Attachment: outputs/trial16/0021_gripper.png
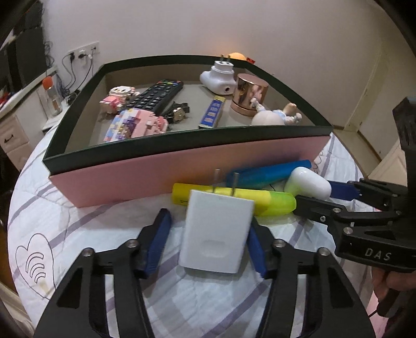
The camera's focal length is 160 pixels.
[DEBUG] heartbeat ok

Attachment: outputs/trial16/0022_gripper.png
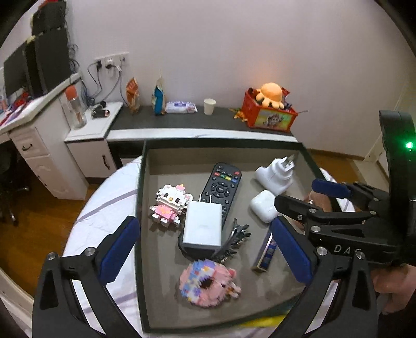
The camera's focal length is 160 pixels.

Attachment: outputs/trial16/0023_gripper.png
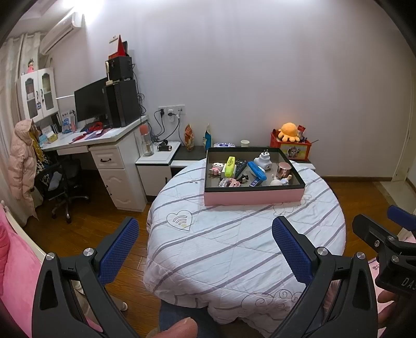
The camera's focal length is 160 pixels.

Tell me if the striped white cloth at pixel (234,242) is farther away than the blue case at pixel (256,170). No
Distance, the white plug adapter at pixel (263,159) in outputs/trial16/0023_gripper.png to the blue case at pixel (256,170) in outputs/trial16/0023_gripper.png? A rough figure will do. About 0.07 m
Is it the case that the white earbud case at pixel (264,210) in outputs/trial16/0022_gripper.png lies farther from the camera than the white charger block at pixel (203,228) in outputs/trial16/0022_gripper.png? Yes
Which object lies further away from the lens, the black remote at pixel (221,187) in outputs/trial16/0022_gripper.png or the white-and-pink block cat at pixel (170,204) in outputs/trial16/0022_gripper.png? The black remote
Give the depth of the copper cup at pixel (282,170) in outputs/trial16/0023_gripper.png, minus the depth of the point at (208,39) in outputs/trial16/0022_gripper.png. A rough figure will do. -0.25 m
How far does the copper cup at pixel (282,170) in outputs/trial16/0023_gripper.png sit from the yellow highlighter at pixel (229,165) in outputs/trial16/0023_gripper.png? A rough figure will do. About 0.17 m
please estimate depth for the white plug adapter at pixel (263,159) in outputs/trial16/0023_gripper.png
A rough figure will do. About 0.53 m
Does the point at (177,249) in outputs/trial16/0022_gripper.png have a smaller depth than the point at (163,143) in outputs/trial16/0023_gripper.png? Yes
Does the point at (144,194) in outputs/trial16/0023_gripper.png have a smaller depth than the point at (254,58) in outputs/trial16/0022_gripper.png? No
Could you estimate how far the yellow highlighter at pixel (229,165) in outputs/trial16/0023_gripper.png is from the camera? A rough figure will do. About 0.48 m
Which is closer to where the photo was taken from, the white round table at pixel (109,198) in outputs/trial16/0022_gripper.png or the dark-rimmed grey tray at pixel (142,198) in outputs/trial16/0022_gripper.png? The dark-rimmed grey tray
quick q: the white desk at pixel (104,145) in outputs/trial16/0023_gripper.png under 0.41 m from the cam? No
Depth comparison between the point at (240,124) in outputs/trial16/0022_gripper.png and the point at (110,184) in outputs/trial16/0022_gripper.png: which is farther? The point at (240,124) in outputs/trial16/0022_gripper.png
